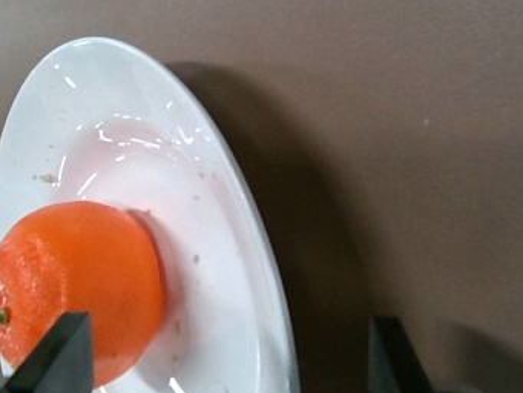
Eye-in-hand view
[request] how much left or right till im lined up with the orange at 77,289
Spell it out.
[reply] left sixty millimetres
[request] By how much should the gripper move forward to bring its tips level with the orange at 77,289? Spell it out.
[reply] fifty-one millimetres
